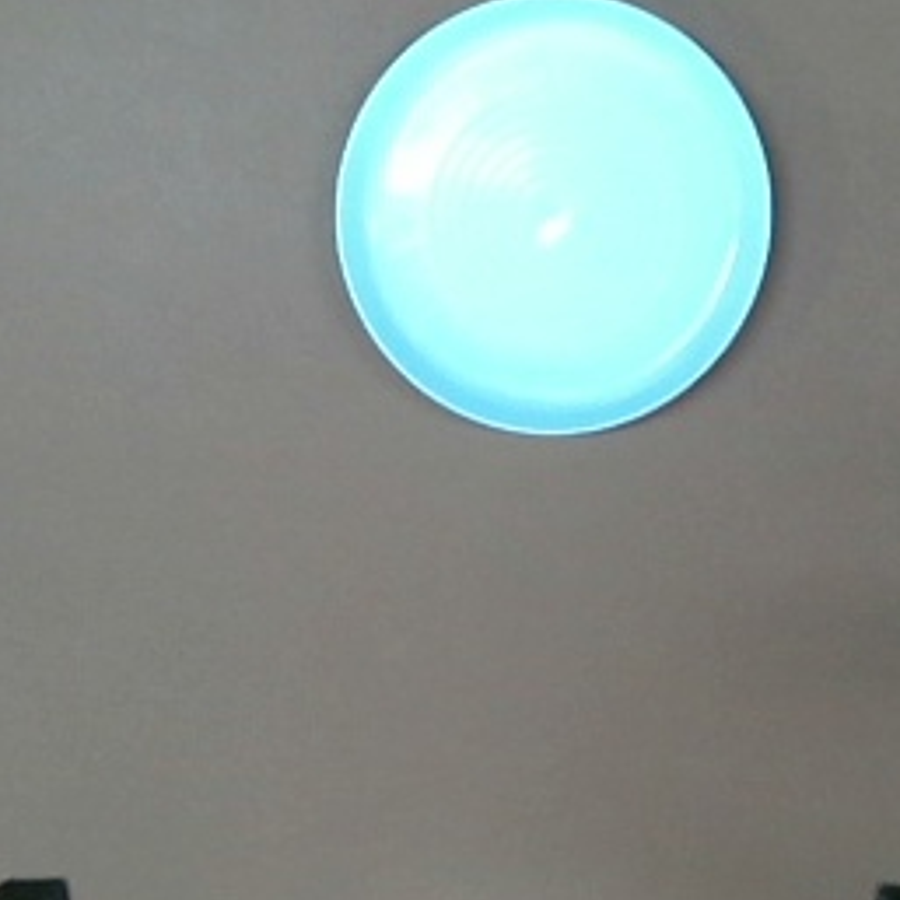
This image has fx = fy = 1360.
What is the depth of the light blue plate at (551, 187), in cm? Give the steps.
Physical span ≈ 18.4 cm
Edge pixels: (337, 213), (768, 213)
Span in the image = 768 - 337 = 431 px
Depth = focal length · physical span / span in the image = 1360 · 18.4 / 431 = 58.1 cm
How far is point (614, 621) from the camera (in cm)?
61.5
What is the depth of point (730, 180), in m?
0.571
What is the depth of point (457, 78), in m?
0.578
